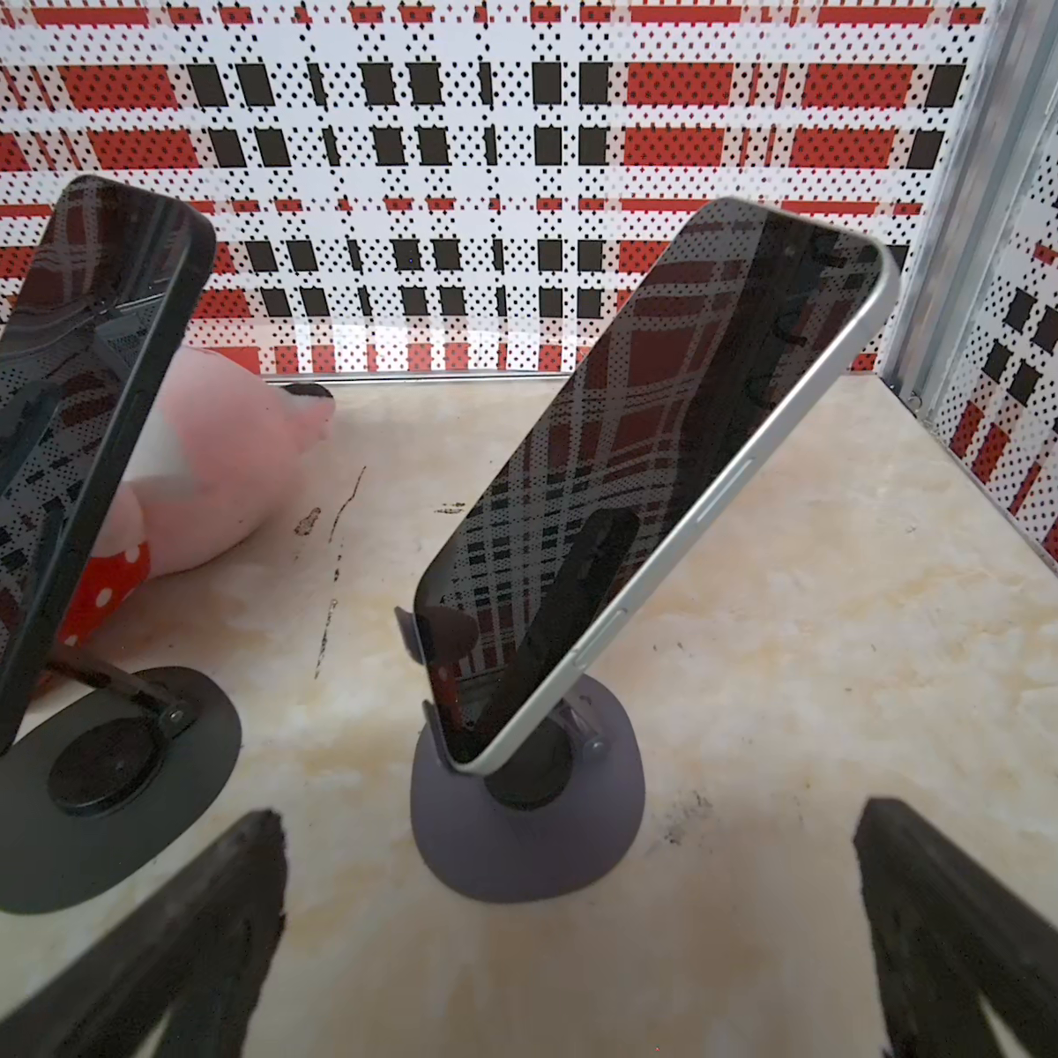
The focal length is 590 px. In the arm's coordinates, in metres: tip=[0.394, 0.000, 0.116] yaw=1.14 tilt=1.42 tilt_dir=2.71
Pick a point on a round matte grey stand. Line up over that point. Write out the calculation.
Round matte grey stand: at (493, 860)
Where the gripper would land: below the picture
Gap right in the picture ≈ -0.023 m
Gap up in the picture ≈ 0.048 m
Picture right, in the arm's axes = (cos(yaw), sin(yaw)) = (cos(1.14), sin(1.14)) = (0.418, 0.909)
Picture up, in the arm's axes = (-sin(yaw), cos(yaw)) = (-0.909, 0.418)
Move = gap right * picture right + gap up * picture up = -0.023 * (0.418, 0.909) + 0.048 * (-0.909, 0.418) = (-0.053, -0.001) m
New position = tip + move = (0.394, 0.000) + (-0.053, -0.001) = (0.341, -0.001) m
Length of the move = sqrt((-0.053)^2 + (-0.001)^2) = 0.053 m
Already lined up (within 0.02 m)? 0.053 >= 0.02, so no
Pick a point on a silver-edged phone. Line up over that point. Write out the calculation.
Silver-edged phone: at (650, 477)
Where the gripper would land: below the picture
Gap right in the picture ≈ 0.019 m
Gap up in the picture ≈ 0.068 m
Picture right, in the arm's axes = (cos(yaw), sin(yaw)) = (cos(1.14), sin(1.14)) = (0.418, 0.909)
Picture up, in the arm's axes = (-sin(yaw), cos(yaw)) = (-0.909, 0.418)
Move = gap right * picture right + gap up * picture up = 0.019 * (0.418, 0.909) + 0.068 * (-0.909, 0.418) = (-0.054, 0.046) m
New position = tip + move = (0.394, 0.000) + (-0.054, 0.046) = (0.340, 0.046) m
Length of the move = sqrt((-0.054)^2 + 0.046^2) = 0.071 m
Already lined up (within 0.02 m)? 0.071 >= 0.02, so no
